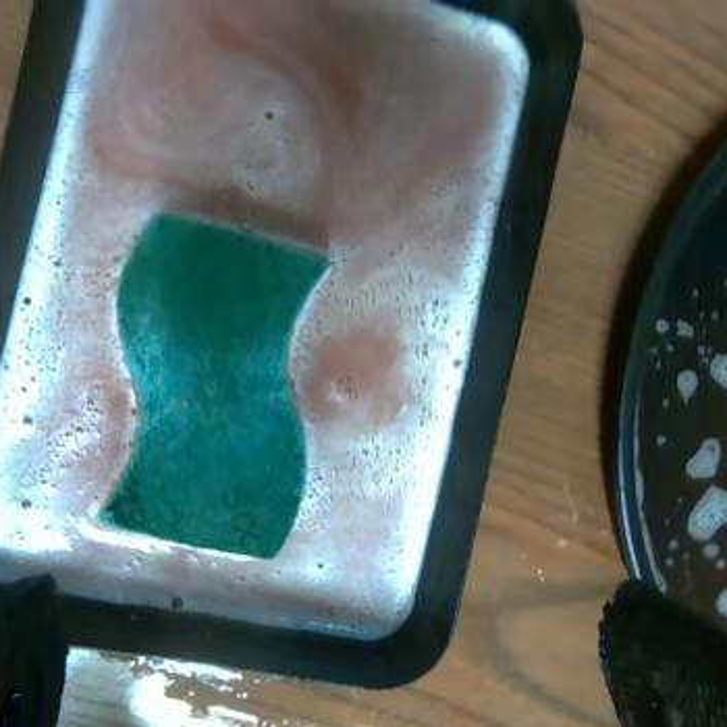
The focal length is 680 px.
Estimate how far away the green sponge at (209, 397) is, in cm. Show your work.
Real size ≈ 12.1 cm
Edges: (194, 545), (228, 231)
Size in the image = √((228 - 194)² + (545 - 231)²) = 316 px
Distance = focal length × real size / size in the image = 680 × 12.1 / 316 = 26.0 cm
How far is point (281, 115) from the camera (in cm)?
26.2
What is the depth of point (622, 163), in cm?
29.7
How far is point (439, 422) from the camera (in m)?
0.280
